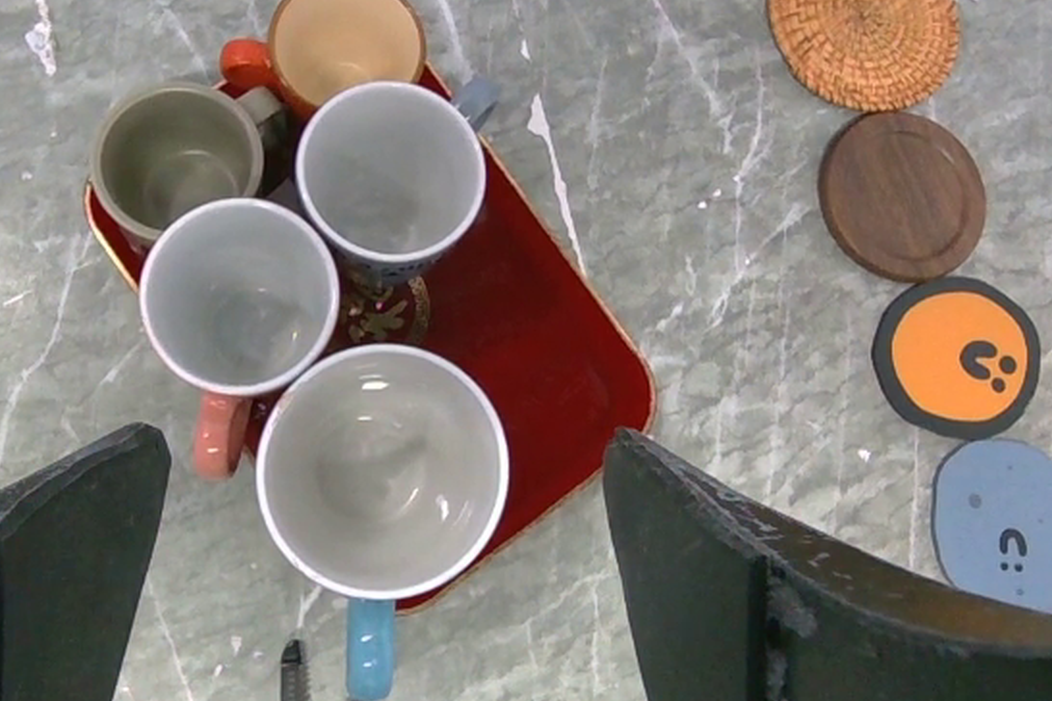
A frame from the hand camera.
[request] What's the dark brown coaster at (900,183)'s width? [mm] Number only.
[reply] 90
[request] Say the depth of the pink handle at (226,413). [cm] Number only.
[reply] 29.7
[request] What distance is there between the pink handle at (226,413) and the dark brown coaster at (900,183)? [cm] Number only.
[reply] 35.6
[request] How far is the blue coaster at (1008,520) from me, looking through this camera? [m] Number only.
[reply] 0.405
